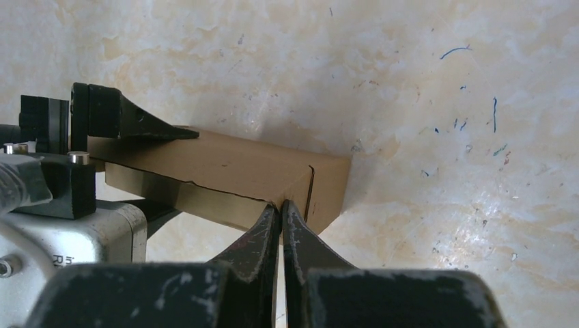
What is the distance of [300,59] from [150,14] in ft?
0.646

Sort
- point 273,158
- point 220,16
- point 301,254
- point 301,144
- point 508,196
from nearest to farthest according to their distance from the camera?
point 301,254
point 273,158
point 508,196
point 301,144
point 220,16

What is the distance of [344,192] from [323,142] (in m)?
0.047

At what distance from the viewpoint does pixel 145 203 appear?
0.212 metres

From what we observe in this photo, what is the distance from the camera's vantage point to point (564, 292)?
0.202 metres

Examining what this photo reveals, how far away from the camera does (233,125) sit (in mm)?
299

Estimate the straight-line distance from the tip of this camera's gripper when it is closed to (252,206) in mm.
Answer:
18

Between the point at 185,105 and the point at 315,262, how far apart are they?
0.290 metres

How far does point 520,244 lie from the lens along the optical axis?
21.0 centimetres

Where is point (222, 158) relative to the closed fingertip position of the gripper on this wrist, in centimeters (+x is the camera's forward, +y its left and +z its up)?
(3.2, 3.7, 2.5)

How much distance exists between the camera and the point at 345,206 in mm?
259

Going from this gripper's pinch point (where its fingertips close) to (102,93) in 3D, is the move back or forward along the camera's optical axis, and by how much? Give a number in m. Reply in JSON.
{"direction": "back", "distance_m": 0.025}

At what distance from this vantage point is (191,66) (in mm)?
315

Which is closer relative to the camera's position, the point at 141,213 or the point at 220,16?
the point at 141,213

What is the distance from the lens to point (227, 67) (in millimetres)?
298

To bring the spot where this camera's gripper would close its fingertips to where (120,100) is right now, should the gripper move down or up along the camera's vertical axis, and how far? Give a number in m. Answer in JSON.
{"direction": "up", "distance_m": 0.049}

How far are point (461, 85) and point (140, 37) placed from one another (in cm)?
33.9

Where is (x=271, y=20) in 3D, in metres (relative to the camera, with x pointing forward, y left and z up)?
(0.274, 0.017, 0.136)

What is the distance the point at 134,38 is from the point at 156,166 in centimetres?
24.8

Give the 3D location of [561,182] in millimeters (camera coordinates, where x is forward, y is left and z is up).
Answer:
(198, -185, -11)

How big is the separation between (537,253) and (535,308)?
40 millimetres

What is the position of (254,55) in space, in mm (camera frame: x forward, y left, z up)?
(284, 34, 107)

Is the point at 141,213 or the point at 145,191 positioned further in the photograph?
the point at 145,191

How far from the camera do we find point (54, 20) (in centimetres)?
40.2

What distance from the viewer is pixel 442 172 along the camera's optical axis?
0.745 feet

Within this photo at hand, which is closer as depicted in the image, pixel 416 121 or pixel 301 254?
pixel 301 254

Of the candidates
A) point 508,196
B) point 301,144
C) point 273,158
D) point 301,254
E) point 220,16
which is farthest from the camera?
point 220,16
